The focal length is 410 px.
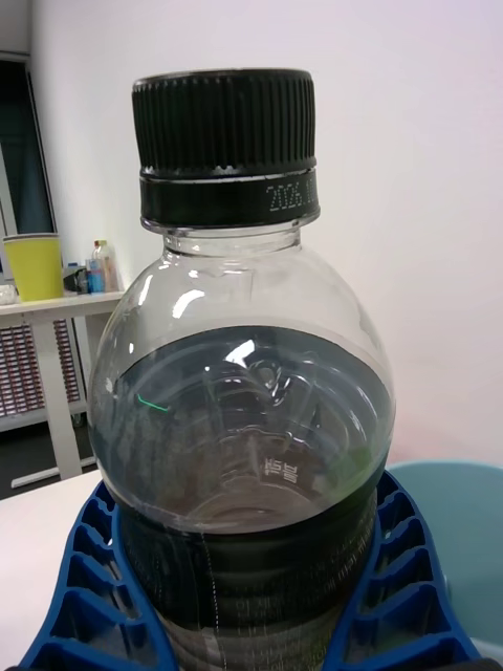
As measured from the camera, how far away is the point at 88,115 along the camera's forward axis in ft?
5.325

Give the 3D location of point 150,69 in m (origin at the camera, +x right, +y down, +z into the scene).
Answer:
(-0.234, -0.647, 0.979)

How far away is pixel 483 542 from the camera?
30.8 centimetres

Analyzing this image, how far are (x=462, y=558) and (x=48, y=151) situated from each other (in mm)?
3295

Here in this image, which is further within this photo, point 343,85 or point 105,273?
point 105,273

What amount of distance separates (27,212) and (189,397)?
3.703 metres

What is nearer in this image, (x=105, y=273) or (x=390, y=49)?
(x=390, y=49)

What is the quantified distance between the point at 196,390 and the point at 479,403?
389 mm

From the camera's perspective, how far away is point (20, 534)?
2.102ft

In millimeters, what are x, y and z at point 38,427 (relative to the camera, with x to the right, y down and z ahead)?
(-1659, 704, 3244)

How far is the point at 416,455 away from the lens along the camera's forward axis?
46.4 centimetres

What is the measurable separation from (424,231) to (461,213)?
4.2cm

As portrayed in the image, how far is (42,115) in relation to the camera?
2.762 meters

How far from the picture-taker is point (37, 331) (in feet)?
4.677

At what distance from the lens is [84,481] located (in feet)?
2.583

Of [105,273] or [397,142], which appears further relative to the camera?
[105,273]

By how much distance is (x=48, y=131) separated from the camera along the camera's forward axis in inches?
104.06

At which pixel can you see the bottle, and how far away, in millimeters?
(241, 419), 78 millimeters
